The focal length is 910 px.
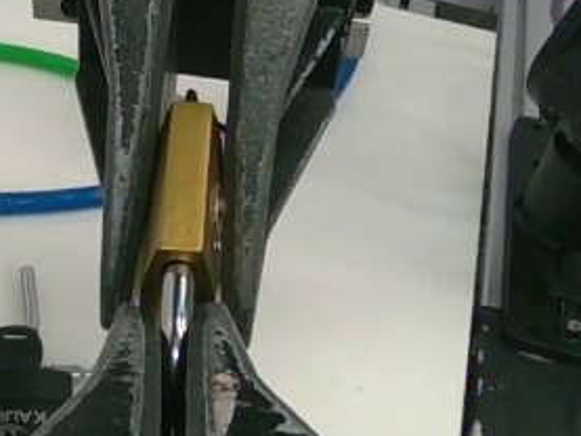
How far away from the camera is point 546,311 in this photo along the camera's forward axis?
512 millimetres

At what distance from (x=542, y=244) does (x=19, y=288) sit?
0.975ft

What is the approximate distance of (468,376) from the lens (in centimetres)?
49.0

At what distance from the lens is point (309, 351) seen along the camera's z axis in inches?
18.76

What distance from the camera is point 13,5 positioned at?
2.126 feet

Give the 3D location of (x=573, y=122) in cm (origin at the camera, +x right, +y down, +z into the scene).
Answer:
(14.3, -4.9, 48.0)

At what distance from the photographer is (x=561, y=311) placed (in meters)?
0.513

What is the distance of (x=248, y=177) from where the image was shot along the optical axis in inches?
6.05

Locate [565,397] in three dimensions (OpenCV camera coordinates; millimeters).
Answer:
(139, 92, 482)

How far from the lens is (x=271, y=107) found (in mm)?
155

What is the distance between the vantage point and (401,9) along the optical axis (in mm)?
761

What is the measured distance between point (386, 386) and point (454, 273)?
0.310 feet

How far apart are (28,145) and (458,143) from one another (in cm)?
28.3

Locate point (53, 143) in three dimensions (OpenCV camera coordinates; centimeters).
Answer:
(-14.8, -4.6, 55.1)

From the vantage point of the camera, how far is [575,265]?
535mm

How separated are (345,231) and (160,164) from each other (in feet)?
1.302

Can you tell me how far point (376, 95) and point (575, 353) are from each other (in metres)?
0.233

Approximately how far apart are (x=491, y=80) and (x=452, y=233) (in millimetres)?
172
